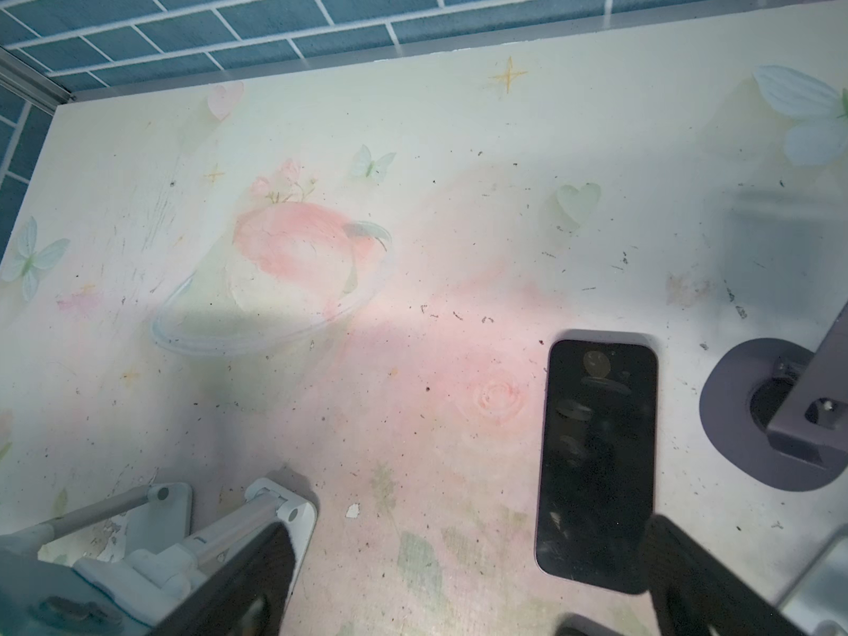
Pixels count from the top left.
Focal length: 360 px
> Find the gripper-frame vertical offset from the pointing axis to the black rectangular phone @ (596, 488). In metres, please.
down by 0.103m
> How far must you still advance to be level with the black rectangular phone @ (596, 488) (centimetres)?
roughly 10.4cm
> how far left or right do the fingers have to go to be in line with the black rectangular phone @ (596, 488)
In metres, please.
right by 0.090m
